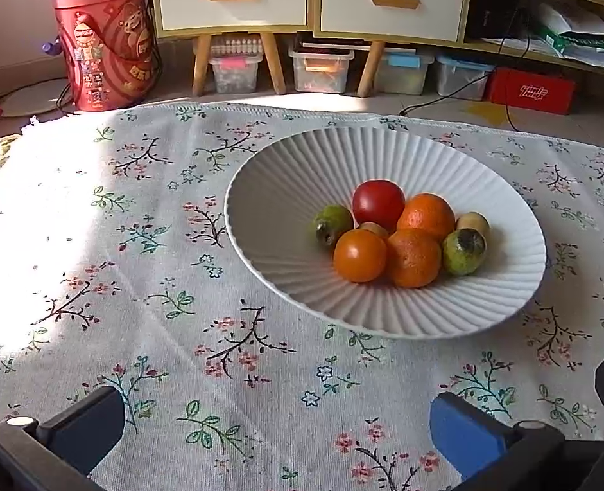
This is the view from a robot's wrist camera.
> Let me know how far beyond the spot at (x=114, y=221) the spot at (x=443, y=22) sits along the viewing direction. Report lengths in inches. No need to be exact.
30 in.
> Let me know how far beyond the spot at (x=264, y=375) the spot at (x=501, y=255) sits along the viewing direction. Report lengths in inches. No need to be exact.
2 in.
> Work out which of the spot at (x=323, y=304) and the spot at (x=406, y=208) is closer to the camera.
The spot at (x=323, y=304).
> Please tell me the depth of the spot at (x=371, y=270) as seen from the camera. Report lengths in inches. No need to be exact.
11 in.
